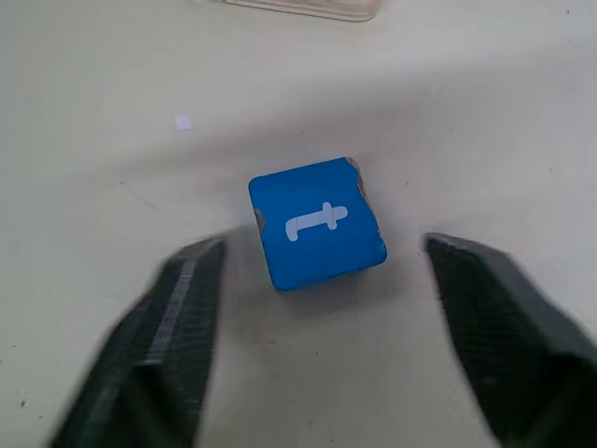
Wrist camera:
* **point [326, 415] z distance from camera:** 8.8 cm.
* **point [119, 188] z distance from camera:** 10.6 cm.
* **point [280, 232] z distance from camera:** 9.4 cm.
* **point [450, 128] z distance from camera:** 11.8 cm.
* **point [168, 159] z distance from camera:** 11.0 cm.
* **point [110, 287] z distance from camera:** 9.8 cm.
